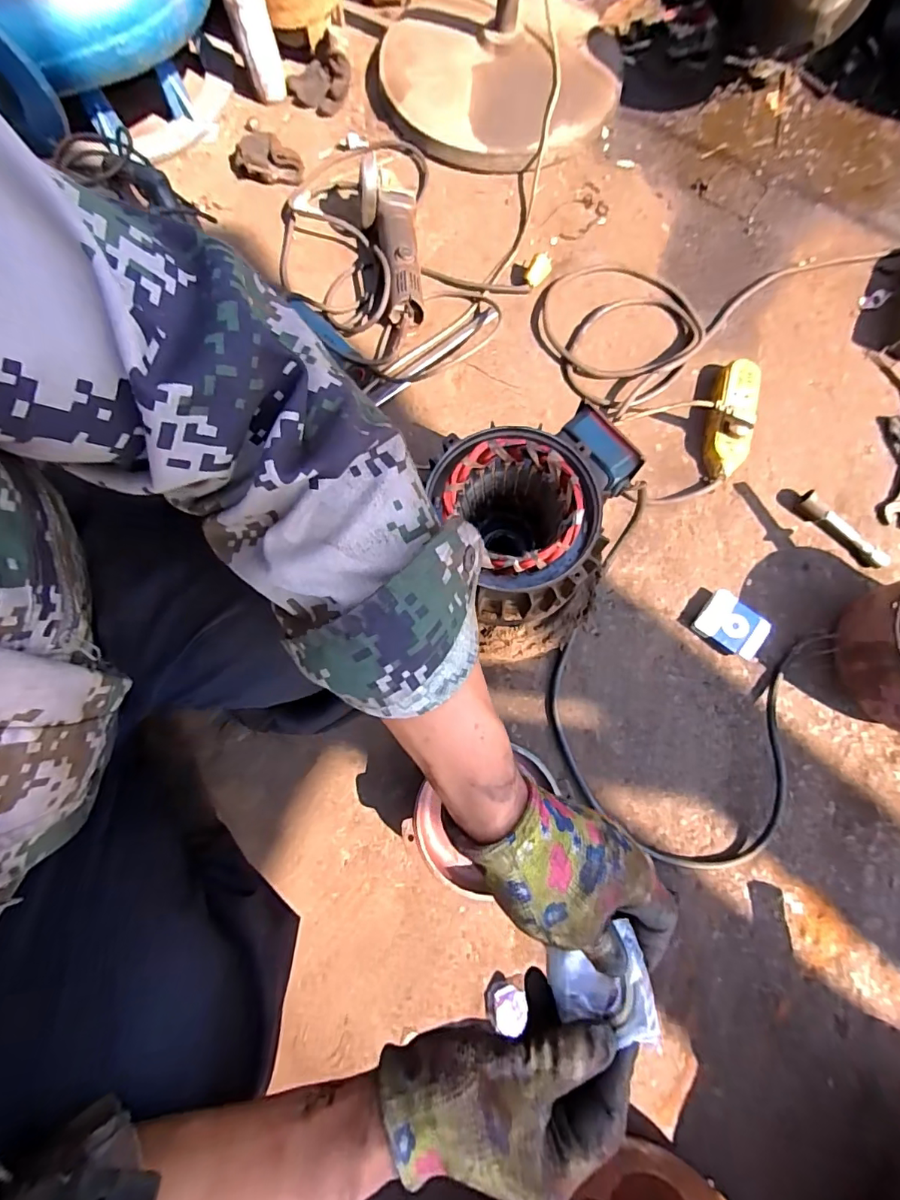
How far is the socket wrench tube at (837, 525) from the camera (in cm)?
71.2
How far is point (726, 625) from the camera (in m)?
0.671
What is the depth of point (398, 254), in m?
0.785
